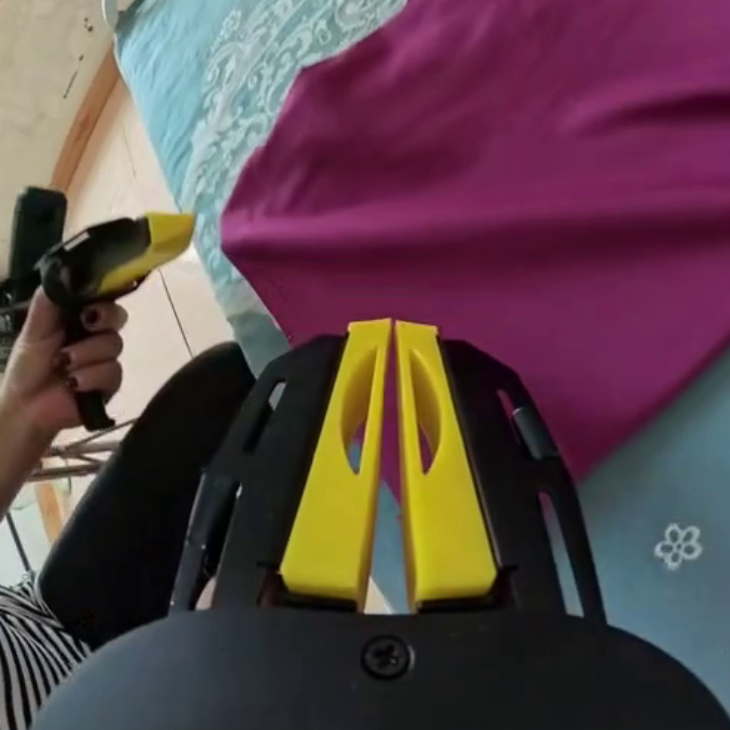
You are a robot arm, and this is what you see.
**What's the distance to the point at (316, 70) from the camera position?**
0.28 m

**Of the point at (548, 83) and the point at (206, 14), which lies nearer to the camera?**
the point at (548, 83)

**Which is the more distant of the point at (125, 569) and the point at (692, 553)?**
the point at (125, 569)

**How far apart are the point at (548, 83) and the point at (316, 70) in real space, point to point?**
0.18 m

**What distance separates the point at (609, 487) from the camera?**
0.21 m

